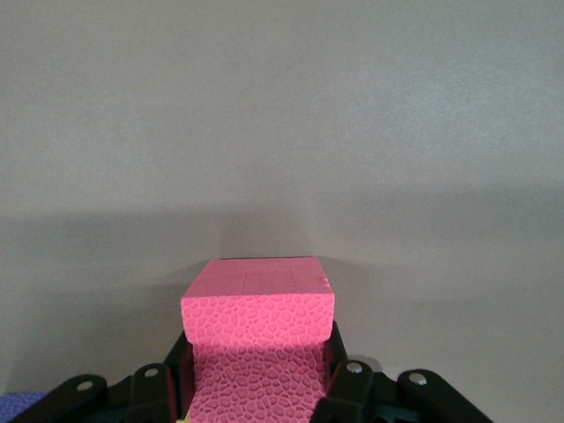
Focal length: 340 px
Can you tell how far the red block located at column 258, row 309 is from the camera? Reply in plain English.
About 12.9 cm.
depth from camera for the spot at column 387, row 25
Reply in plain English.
Approximately 18.3 cm.
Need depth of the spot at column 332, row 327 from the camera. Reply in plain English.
The camera is 14.6 cm from the spot at column 332, row 327.
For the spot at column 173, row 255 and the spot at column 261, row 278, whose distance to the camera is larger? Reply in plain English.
The spot at column 173, row 255 is the farther one.
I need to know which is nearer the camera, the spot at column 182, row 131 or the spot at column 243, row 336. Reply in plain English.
It's the spot at column 243, row 336.
